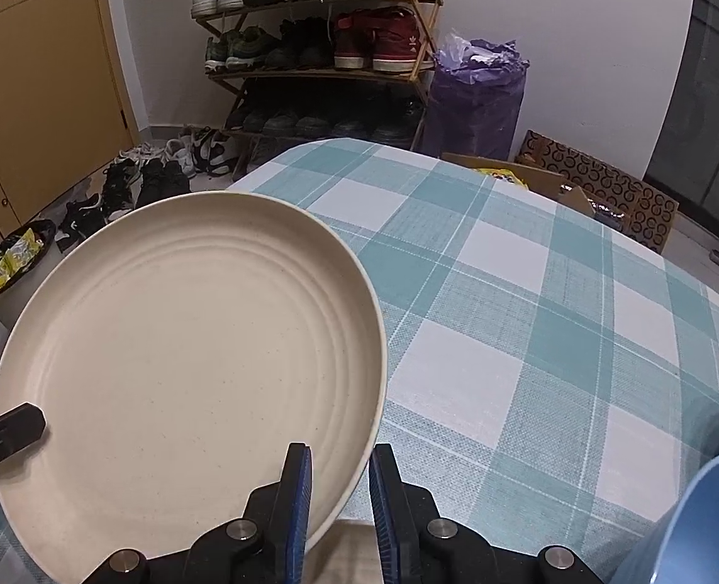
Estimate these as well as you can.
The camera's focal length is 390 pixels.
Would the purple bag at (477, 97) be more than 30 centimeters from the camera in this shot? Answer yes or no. Yes.
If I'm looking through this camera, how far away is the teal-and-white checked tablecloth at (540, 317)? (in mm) 279 millimeters, roughly.
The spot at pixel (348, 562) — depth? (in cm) That's 14.1 centimeters.
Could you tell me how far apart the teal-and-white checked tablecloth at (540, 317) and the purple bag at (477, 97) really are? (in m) It's about 0.614 meters.
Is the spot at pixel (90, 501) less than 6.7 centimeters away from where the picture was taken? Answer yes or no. No.
